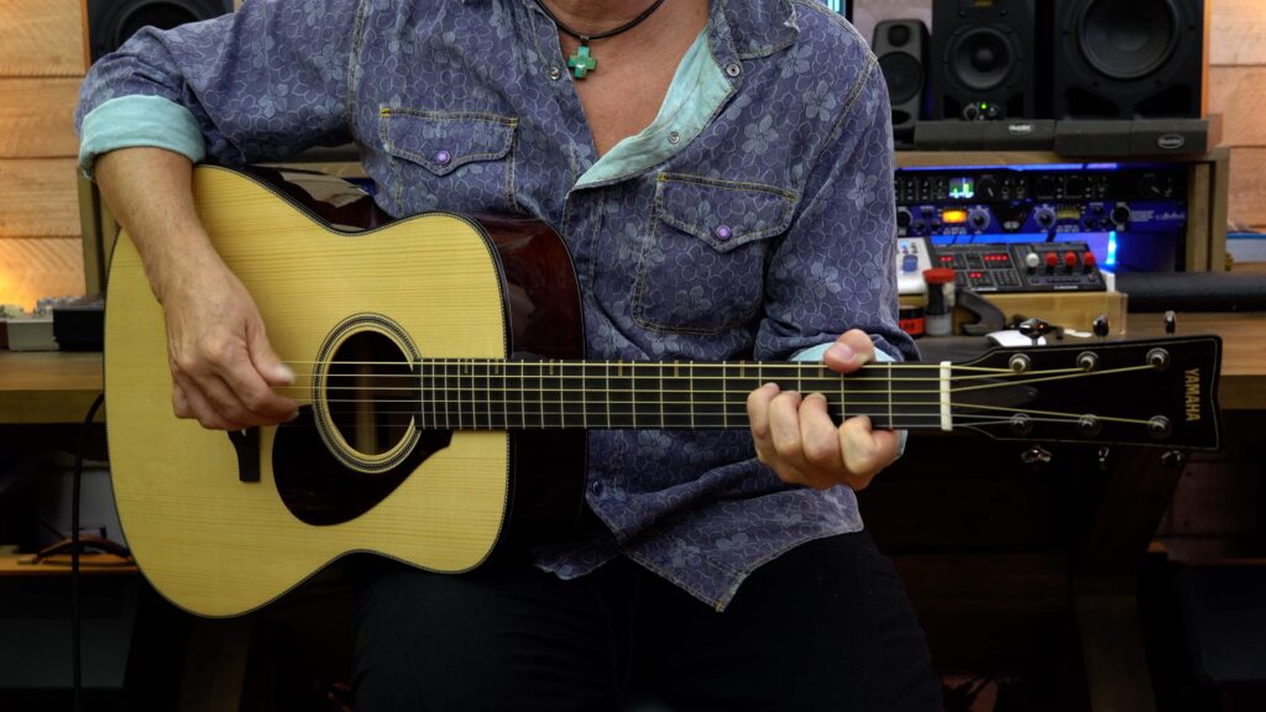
I want to know how far the guitar headstock at (1094, 392) is from the camera. A rough figure will do.

approx. 1.7 m

please estimate depth for the acoustic guitar at (492, 396)
A rough figure will do.

approx. 1.8 m

What's the camera depth reading for the guitar fretboard at (657, 394)? A rough figure will do.

approx. 1.8 m

